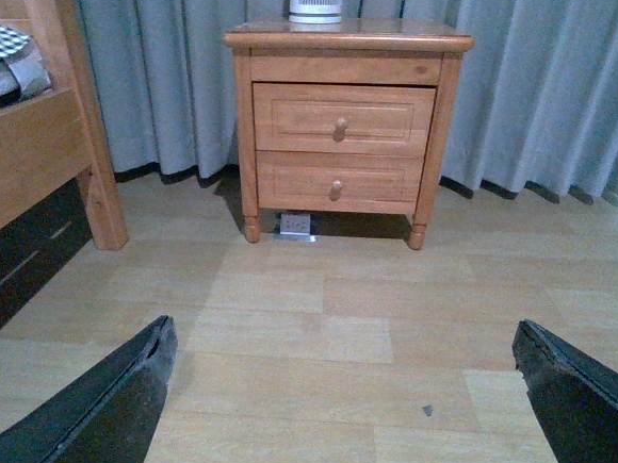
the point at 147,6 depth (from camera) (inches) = 40.8
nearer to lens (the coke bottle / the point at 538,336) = Can't see any coke bottle
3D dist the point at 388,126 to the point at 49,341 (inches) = 31.0
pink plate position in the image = Not in view
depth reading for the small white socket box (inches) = 43.9
